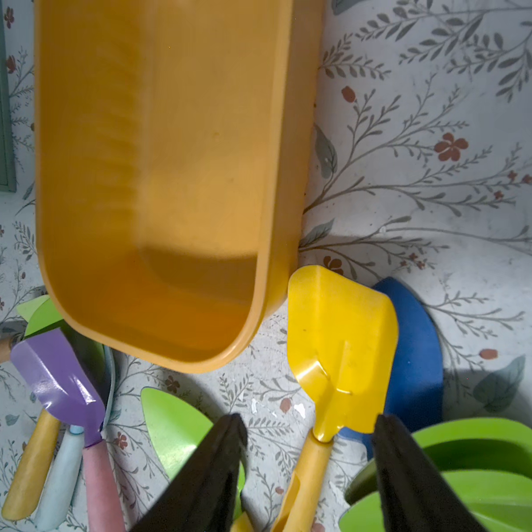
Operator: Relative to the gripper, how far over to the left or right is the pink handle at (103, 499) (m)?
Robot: left by 0.179 meters
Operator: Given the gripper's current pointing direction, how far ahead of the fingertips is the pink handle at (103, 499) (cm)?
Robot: 8.0 centimeters
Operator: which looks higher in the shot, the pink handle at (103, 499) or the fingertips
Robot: the fingertips
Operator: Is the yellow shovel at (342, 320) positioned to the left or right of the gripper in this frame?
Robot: right
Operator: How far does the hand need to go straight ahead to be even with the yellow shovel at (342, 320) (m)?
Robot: 0.076 meters
